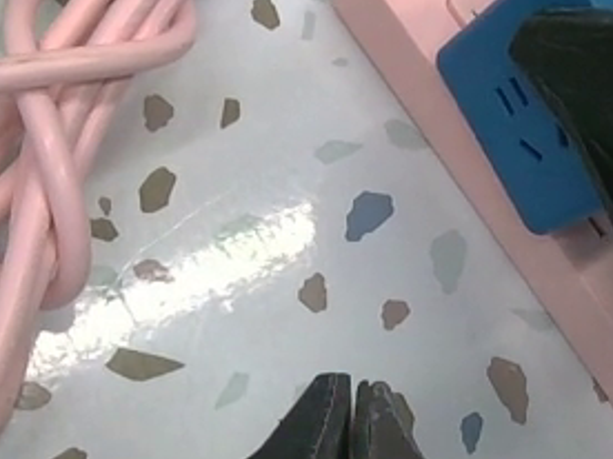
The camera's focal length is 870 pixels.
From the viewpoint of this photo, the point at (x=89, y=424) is 21.6cm away.
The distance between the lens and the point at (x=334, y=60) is 26.9cm.
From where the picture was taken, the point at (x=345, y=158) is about 26.0cm away.
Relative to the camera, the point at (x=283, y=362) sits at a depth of 23.5cm.
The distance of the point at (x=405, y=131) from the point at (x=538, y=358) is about 8.1cm.
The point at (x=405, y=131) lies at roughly 26.9cm from the camera.
